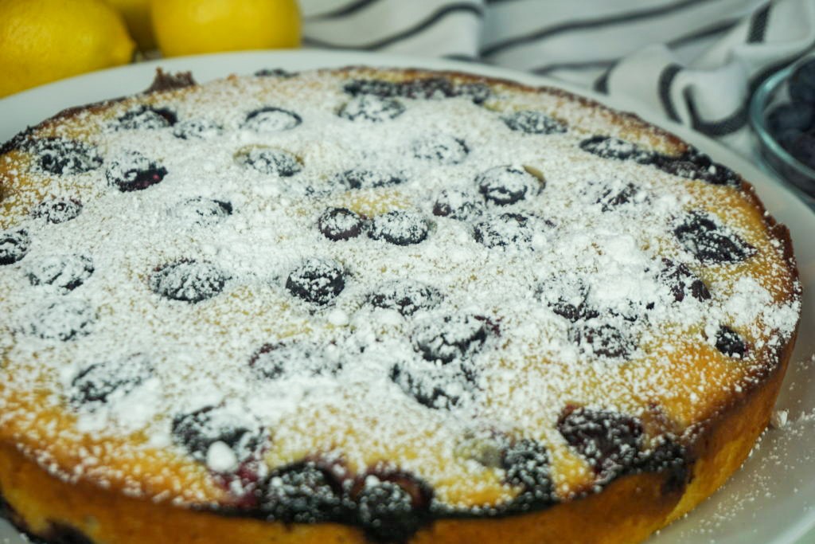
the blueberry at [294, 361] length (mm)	17
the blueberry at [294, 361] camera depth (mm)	246
